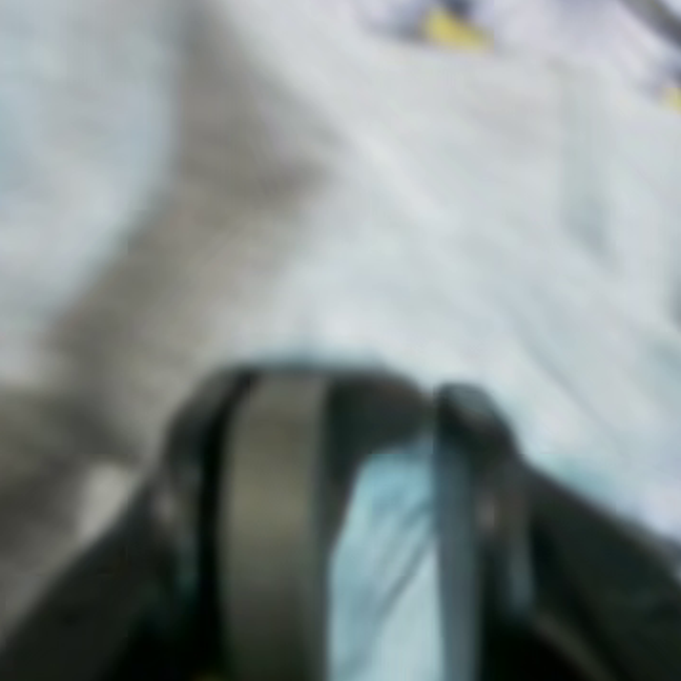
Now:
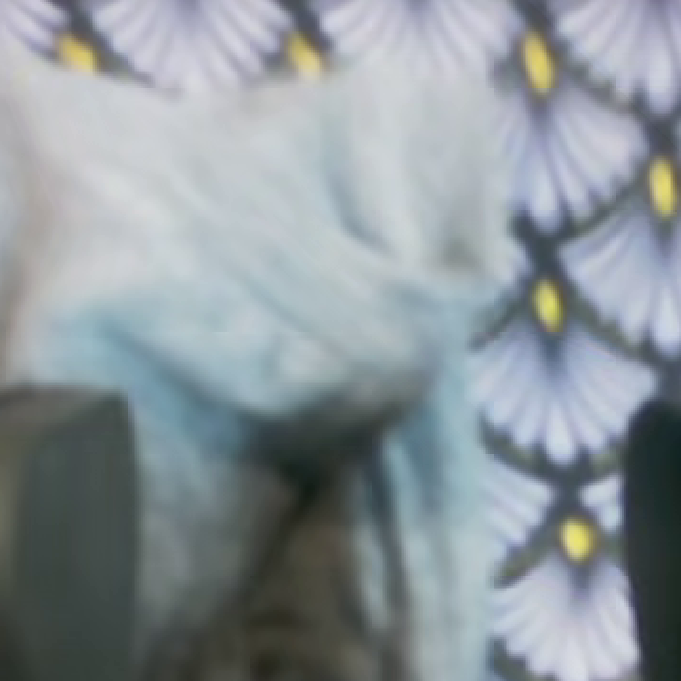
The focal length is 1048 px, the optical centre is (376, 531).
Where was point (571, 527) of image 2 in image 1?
hidden
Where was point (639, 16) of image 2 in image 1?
out of view
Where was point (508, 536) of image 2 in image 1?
hidden
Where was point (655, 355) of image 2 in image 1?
out of view
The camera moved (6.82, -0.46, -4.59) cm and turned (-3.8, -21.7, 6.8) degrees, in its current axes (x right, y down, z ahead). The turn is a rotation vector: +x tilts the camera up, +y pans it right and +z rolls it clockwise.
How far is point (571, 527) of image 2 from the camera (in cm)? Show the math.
Match in image 1: hidden, so can't triangulate
Depth ≈ 18.4 cm
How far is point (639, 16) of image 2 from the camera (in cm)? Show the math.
Match in image 1: out of view, so can't triangulate
Depth ≈ 17.3 cm
